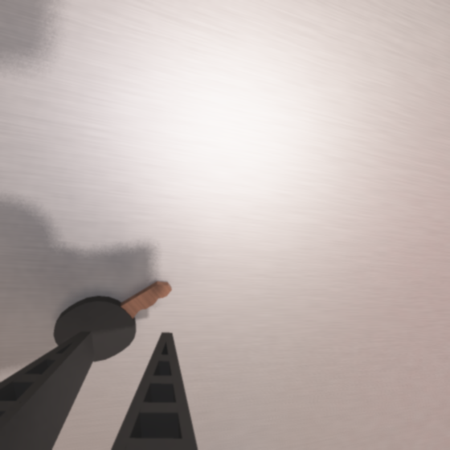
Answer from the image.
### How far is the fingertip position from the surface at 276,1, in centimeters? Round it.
~11 cm

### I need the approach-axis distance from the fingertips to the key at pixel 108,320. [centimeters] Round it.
~1 cm

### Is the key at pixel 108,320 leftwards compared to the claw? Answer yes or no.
Yes

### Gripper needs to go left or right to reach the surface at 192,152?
Right

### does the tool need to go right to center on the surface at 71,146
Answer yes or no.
No

